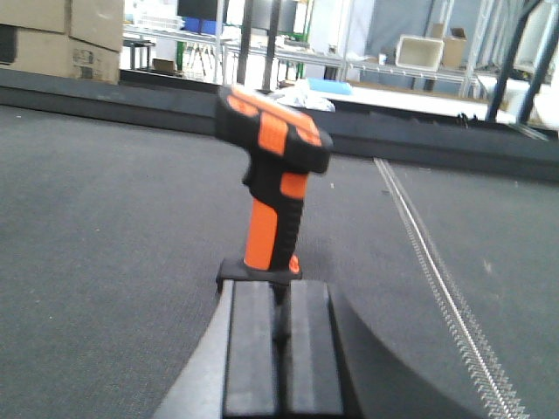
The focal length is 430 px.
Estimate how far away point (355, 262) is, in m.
0.490
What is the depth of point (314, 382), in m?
0.077
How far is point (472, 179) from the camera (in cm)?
86.2
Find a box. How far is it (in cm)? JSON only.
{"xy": [44, 52], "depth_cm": 93.1}
